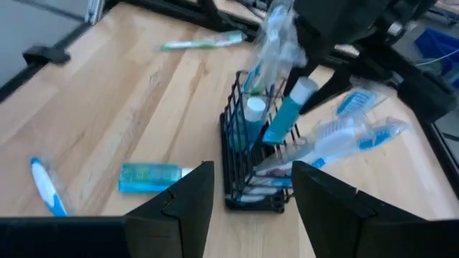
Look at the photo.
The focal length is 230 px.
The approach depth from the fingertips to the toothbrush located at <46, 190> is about 115 millimetres.
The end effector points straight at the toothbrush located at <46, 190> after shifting 212 millimetres to the left and 95 millimetres down.
